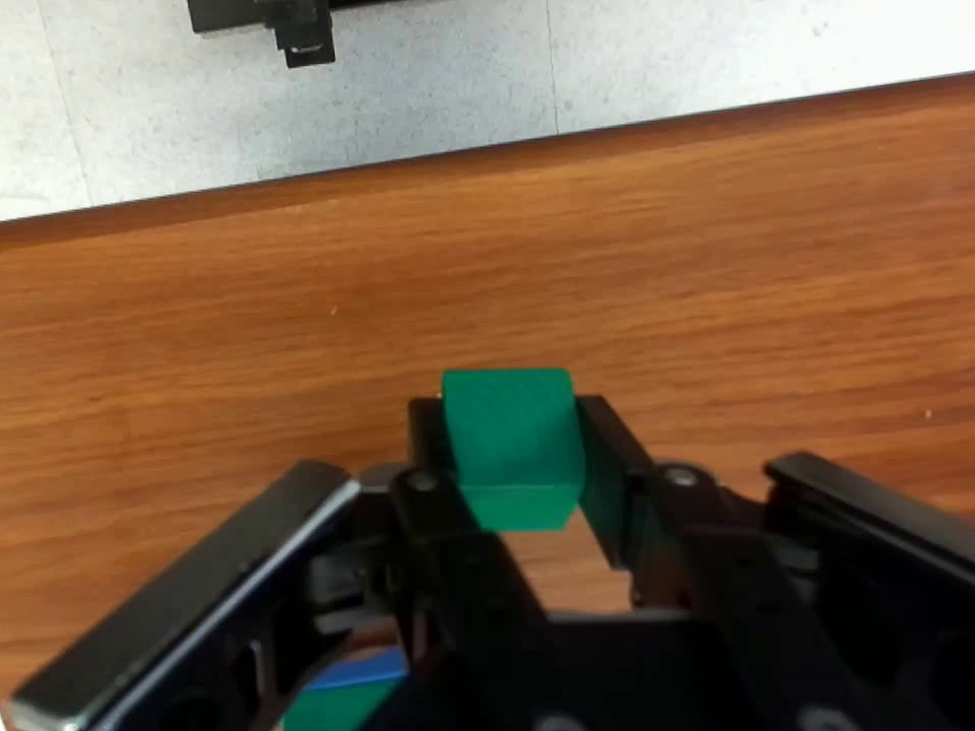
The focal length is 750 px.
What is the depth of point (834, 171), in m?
0.227
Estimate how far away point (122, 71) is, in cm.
90.4
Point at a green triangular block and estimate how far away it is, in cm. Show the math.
Pixel: (513, 438)
Edges: (512, 368), (516, 532)
Apparent span = sqrt((516 - 512)^2 + (532 - 368)^2) = 164 px
Real span: about 3.5 cm
Distance from the camera = focal length * real span / apparent span = 750 * 3.5 / 164 = 16.0 cm
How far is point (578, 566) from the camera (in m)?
0.268
